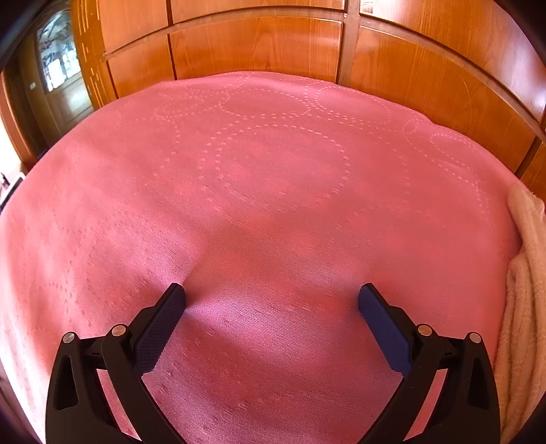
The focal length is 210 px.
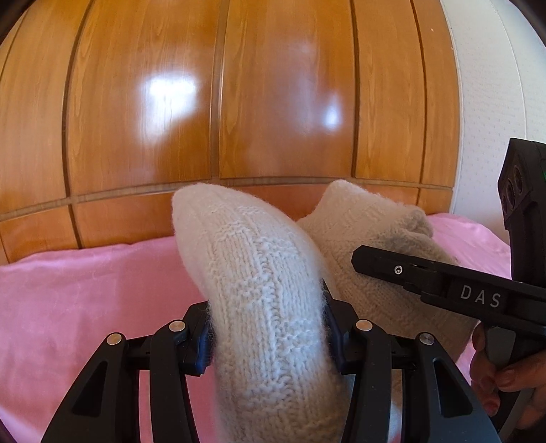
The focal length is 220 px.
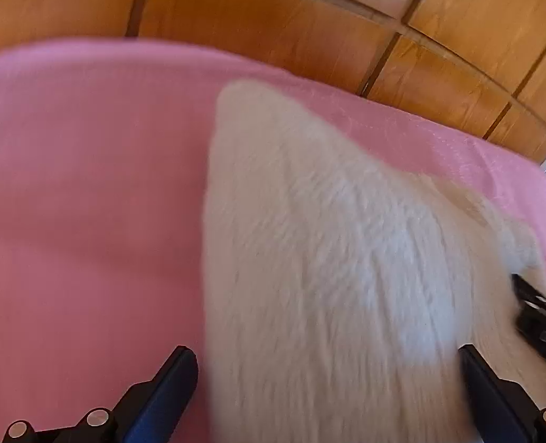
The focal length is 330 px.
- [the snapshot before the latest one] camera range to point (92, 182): 37.2 centimetres.
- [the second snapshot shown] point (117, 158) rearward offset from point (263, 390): 31.5 centimetres.
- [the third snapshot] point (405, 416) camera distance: 8.5 centimetres.
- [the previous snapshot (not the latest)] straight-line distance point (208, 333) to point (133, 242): 48.5 centimetres.
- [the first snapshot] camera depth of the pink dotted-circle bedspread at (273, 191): 13.5 centimetres.
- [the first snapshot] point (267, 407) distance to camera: 7.8 centimetres.
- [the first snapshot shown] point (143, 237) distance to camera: 12.7 centimetres.
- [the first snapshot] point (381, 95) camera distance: 24.2 centimetres.
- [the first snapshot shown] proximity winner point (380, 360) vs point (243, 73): Point (380, 360).
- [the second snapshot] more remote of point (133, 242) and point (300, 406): Point (133, 242).
